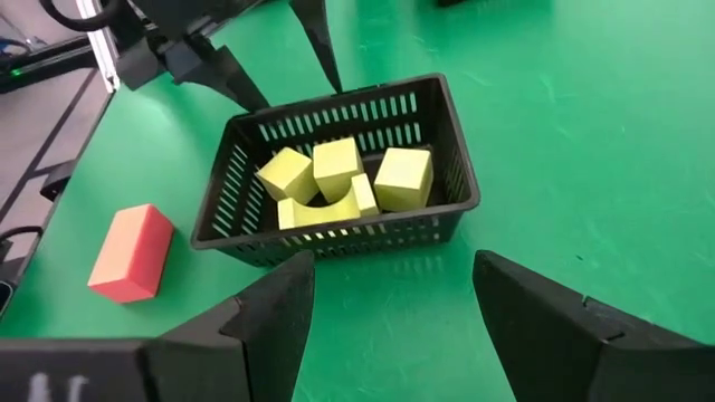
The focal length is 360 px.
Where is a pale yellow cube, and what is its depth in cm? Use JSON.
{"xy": [286, 179], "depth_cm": 23.8}
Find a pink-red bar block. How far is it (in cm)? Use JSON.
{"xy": [125, 278], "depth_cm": 22.2}
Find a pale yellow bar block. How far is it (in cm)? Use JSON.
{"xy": [298, 216], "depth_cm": 22.3}
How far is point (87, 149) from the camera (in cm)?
38.9
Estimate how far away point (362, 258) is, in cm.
22.6
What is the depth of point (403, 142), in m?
0.265
